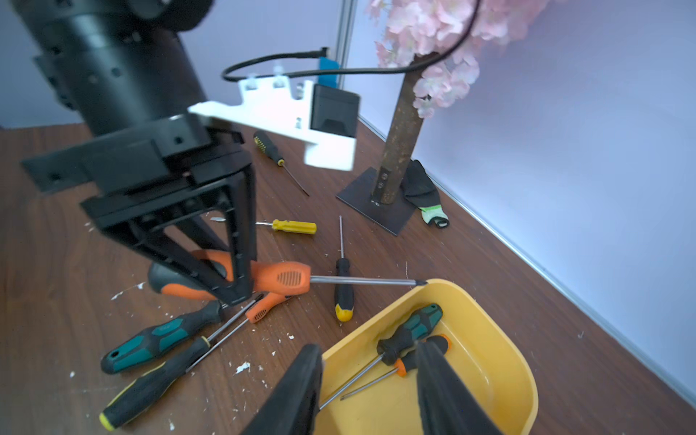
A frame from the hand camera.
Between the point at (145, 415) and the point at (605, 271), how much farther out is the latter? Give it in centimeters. Around 20 cm, I think.
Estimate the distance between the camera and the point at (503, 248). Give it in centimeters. 52 cm, roughly.
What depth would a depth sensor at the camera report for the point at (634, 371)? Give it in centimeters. Its depth is about 39 cm.
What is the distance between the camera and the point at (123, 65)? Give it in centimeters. Around 11 cm.
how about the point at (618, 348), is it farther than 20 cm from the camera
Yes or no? yes
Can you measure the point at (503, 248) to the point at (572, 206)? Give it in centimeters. Looks like 14 cm.
